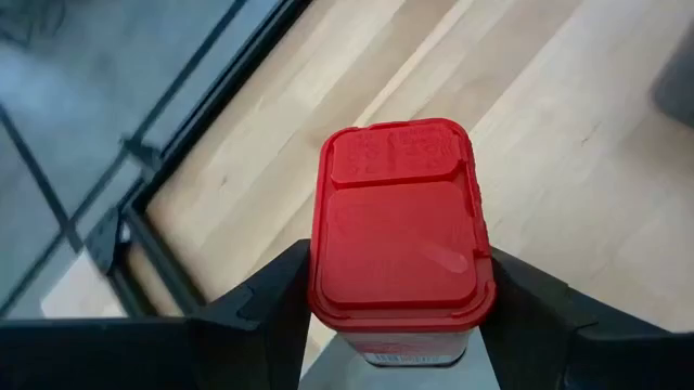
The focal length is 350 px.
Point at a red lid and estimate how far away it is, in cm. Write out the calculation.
Location: (400, 221)
Endpoints: (313, 225), (485, 225)
Apparent size = 485 - 313 = 172 px
Real size ≈ 4.7 cm
Depth = focal length · real size / apparent size = 350 · 4.7 / 172 = 9.6 cm
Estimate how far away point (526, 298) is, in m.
0.073
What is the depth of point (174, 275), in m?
0.361
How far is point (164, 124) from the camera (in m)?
1.688
